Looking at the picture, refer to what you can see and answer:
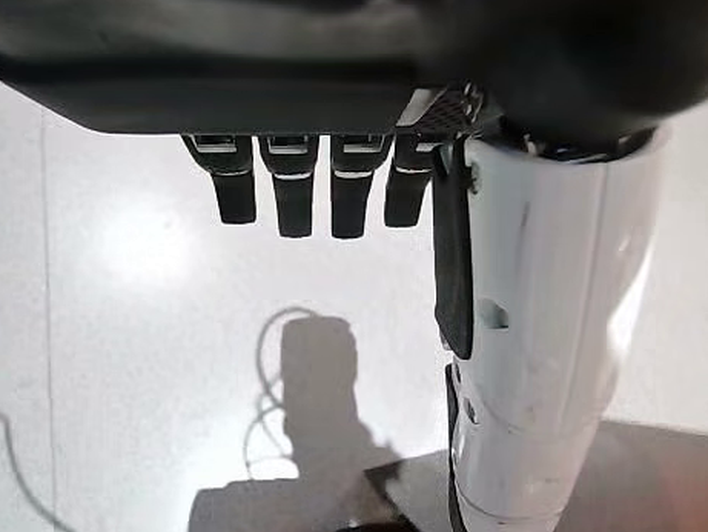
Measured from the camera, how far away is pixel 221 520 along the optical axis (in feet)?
1.540

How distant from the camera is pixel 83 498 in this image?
0.464 meters

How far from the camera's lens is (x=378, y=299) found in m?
0.552

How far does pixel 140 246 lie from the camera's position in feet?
1.797

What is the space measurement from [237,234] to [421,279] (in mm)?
216

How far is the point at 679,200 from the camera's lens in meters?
0.592

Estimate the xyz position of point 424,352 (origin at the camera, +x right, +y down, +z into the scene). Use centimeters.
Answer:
(7.4, 9.3, 53.5)

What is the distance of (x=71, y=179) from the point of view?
1.855 ft

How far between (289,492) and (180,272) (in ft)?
0.845

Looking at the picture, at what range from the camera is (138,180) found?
573 mm

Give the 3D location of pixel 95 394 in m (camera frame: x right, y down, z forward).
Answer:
(-0.265, 0.132, 0.494)

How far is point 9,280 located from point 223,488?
0.322 meters

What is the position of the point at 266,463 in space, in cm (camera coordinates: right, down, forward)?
(-8.8, 19.6, 48.9)

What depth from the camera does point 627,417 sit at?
0.517 meters

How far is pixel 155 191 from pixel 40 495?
1.099ft

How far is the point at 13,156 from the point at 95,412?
0.323m

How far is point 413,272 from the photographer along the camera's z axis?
564 millimetres

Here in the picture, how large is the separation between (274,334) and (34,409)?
251mm
